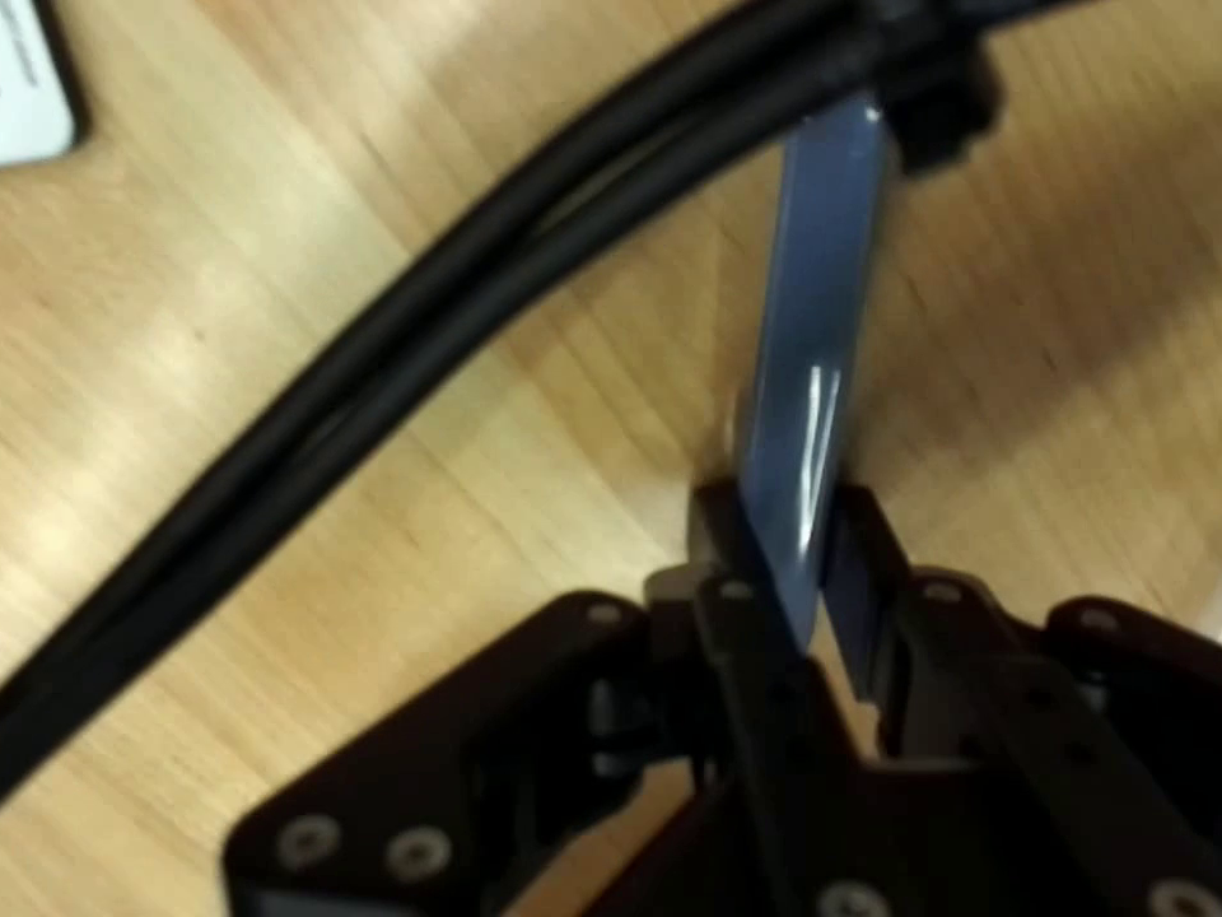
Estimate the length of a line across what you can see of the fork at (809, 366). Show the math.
Real size ≈ 1.6 cm
Edge pixels: (756, 358), (852, 373)
Size in pixels = sqrt((852 - 756)^2 + (373 - 358)^2) = 97 px
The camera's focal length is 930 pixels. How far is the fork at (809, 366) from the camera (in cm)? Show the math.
Distance = focal length * real size / size in pixels = 930 * 1.6 / 97 = 15.3 cm
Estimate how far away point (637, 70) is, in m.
0.14
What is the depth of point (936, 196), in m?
0.15
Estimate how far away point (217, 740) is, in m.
0.20
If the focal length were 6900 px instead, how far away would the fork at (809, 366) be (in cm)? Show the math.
Distance = focal length * real size / size in pixels = 6900 * 1.6 / 97 = 113.8 cm
